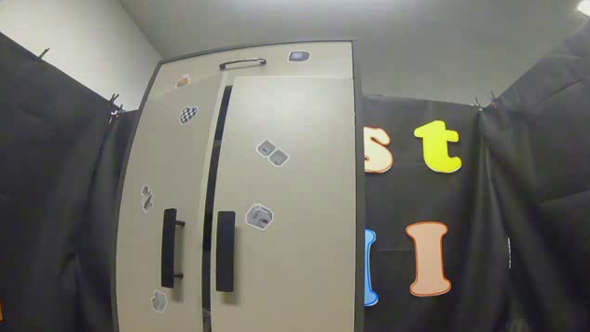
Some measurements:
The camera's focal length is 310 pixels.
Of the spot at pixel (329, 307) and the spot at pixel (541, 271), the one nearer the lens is the spot at pixel (329, 307).
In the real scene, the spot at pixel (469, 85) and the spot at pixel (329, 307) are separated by 138.2 cm, point to point.
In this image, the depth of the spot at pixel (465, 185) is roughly 106.4 cm.
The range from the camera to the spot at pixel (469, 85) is 127.0 cm.
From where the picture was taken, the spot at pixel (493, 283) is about 84.2 cm away.
